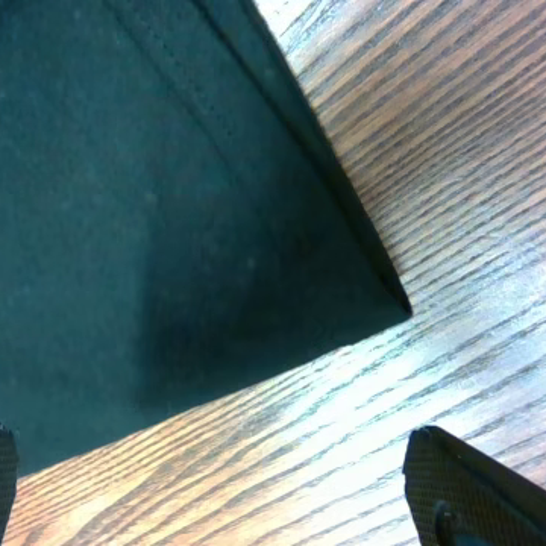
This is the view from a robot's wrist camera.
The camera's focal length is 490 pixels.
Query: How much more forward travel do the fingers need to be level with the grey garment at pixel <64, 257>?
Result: 74 millimeters
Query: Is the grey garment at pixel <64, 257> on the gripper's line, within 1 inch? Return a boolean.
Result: false
